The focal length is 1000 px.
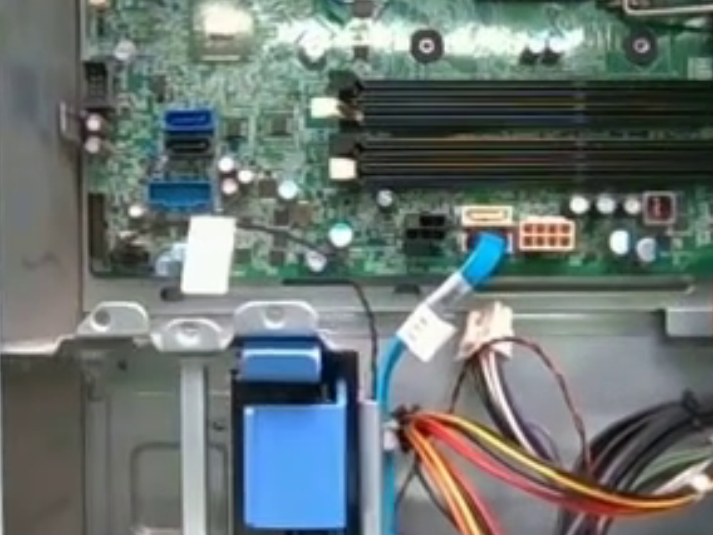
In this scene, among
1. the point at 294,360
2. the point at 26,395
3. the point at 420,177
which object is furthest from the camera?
the point at 420,177

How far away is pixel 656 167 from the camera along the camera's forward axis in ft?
1.13

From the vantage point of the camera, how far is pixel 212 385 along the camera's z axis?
0.704 feet

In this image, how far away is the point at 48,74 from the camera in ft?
1.05

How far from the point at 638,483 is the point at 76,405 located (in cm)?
20.0

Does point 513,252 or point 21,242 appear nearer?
point 21,242

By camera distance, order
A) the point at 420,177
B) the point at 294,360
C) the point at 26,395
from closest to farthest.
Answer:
the point at 294,360 < the point at 26,395 < the point at 420,177

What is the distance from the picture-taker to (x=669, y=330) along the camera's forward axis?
35.3 cm

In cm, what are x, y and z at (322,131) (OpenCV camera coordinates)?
(-1.2, -4.7, 35.0)

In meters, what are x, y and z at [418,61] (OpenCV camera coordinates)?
(0.021, -0.071, 0.352)

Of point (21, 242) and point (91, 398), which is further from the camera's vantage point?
point (91, 398)

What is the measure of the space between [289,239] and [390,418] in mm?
71

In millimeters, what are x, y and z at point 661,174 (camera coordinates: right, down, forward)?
(105, -32, 346)

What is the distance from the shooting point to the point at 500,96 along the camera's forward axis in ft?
1.13

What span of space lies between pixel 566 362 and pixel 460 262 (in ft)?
0.18

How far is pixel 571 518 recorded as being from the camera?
11.99 inches

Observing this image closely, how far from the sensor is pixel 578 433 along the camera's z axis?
35.5cm

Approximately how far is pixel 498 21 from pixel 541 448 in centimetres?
14.9

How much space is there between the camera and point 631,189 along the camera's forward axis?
13.71 inches

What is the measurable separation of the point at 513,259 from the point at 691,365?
77 millimetres

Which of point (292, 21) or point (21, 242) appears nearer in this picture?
point (21, 242)

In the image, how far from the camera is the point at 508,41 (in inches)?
13.91

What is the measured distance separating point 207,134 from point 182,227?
0.108 feet
